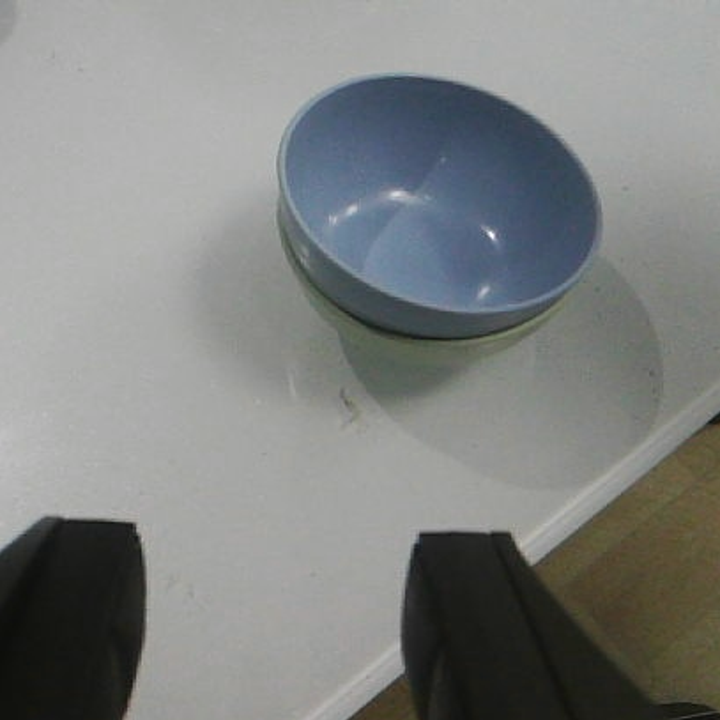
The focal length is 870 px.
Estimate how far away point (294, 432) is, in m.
0.382
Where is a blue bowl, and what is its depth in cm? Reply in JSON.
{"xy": [441, 200], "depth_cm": 41.0}
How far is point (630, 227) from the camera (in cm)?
42.9
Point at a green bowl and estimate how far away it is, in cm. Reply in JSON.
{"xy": [494, 338], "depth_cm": 33.3}
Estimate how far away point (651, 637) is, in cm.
110.1
